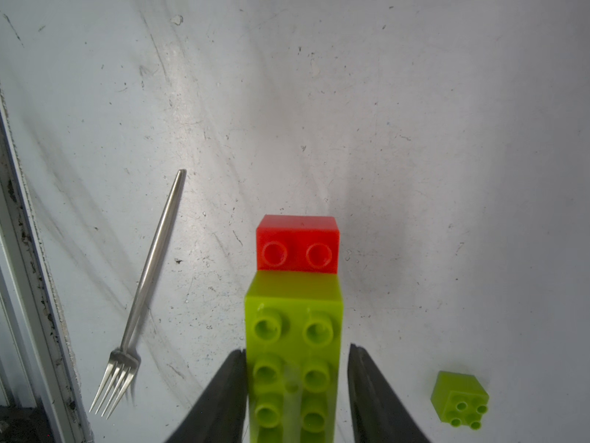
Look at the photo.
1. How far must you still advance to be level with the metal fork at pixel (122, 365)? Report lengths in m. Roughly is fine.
about 0.09 m
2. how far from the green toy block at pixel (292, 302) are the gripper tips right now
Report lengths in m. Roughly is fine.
about 0.03 m
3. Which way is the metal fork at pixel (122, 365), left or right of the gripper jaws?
left
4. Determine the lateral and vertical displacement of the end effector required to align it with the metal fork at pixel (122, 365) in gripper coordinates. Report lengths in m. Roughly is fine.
left: 0.16 m; down: 0.13 m
